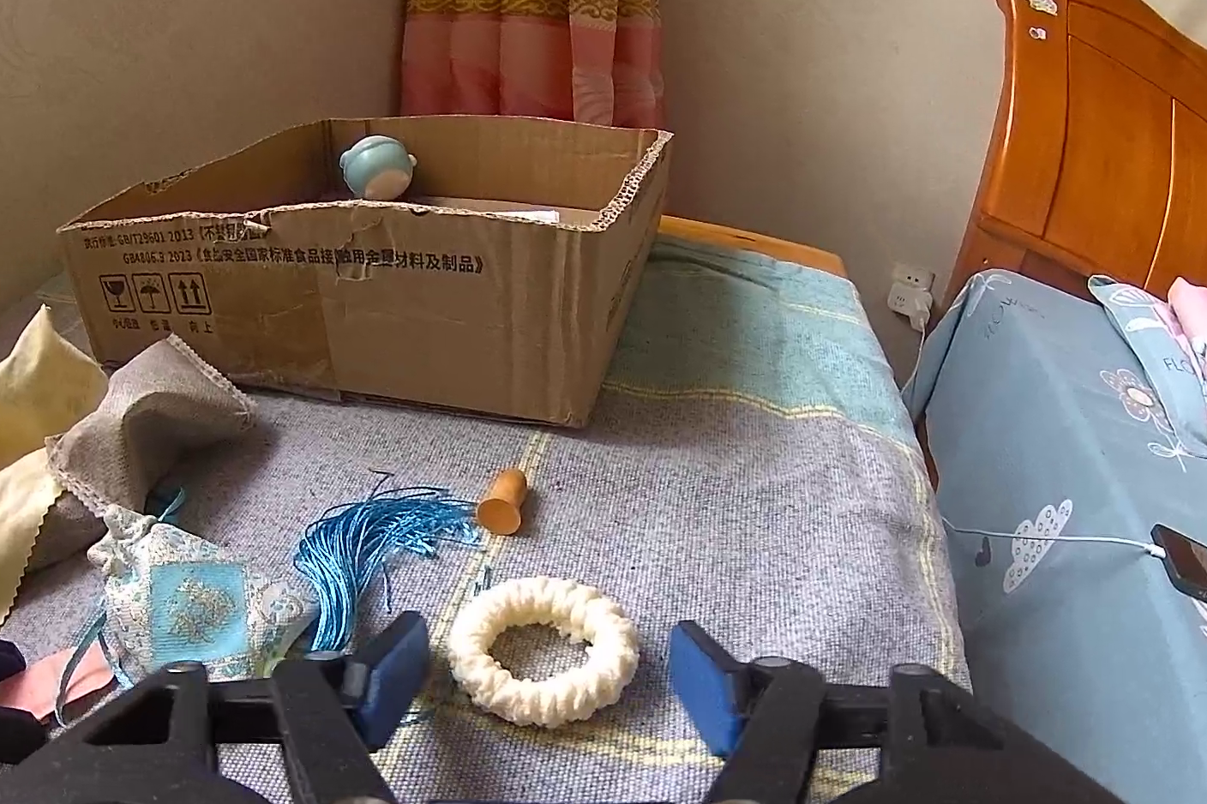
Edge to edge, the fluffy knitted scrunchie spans 4.5 centimeters.
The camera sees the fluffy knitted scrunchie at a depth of 15.8 centimeters.
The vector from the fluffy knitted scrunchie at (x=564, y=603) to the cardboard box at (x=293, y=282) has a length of 14.9 centimeters.
